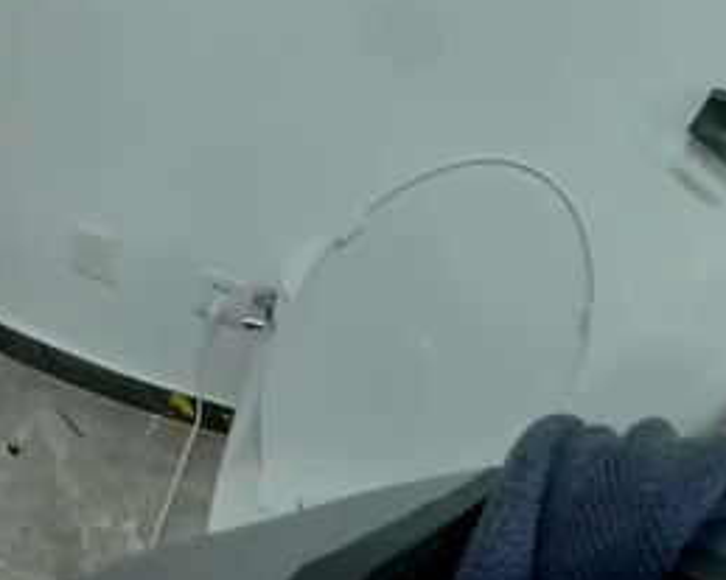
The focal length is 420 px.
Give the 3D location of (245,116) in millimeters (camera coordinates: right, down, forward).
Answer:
(-189, -258, 648)

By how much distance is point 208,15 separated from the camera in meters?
0.58

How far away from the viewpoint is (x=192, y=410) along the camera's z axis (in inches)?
37.00

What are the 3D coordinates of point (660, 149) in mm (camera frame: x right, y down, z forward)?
(523, -264, 612)

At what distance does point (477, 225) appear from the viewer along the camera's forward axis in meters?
0.41

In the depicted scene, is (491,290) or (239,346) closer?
(491,290)

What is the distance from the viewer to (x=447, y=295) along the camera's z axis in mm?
433

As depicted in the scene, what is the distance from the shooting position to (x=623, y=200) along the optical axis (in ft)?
2.19

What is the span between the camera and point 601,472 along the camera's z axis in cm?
6.7

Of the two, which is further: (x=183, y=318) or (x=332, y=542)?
(x=183, y=318)

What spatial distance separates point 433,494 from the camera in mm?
88

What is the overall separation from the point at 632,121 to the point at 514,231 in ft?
1.38

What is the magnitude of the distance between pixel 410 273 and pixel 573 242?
181mm

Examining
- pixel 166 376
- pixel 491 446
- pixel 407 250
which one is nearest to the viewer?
pixel 407 250

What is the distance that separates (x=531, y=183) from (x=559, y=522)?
15.23 inches

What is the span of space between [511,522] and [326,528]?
3.6 centimetres

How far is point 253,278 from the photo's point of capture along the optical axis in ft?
2.58

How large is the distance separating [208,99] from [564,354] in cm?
62.6

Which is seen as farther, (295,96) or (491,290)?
(295,96)

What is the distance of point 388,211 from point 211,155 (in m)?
0.41

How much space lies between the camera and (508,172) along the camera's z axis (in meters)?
0.39

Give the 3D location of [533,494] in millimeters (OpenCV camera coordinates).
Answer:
(29, 39, 70)

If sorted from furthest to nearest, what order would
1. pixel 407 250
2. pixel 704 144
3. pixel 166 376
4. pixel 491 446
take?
pixel 166 376, pixel 704 144, pixel 491 446, pixel 407 250
